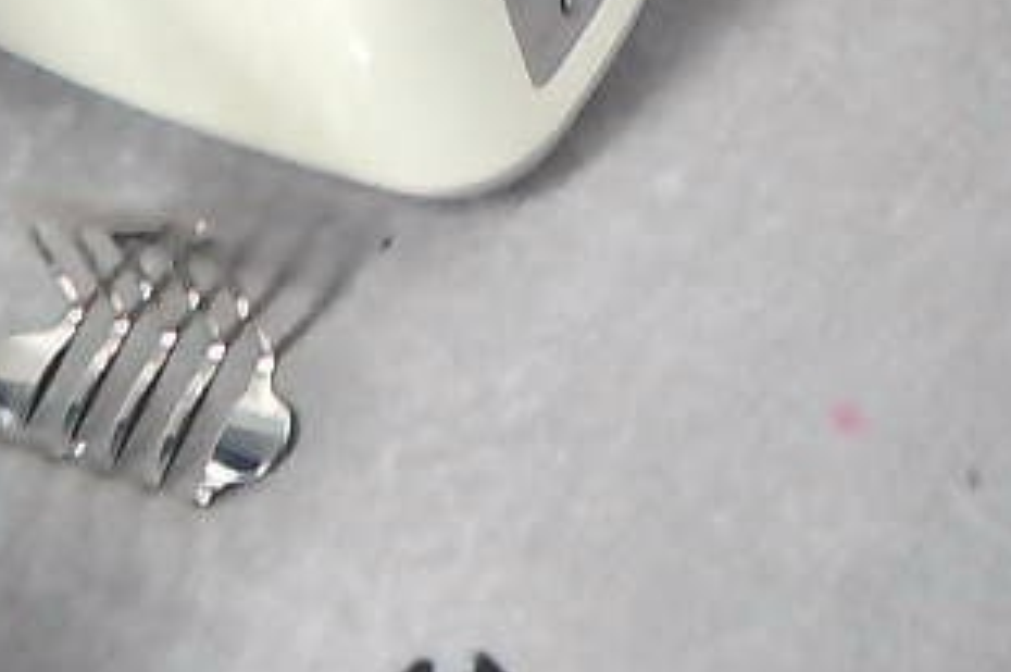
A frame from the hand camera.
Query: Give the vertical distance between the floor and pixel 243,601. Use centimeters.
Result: 0.0
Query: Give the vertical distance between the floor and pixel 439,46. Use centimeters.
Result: 8.3
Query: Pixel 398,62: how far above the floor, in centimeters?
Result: 8.3
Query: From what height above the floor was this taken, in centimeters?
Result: 38.6
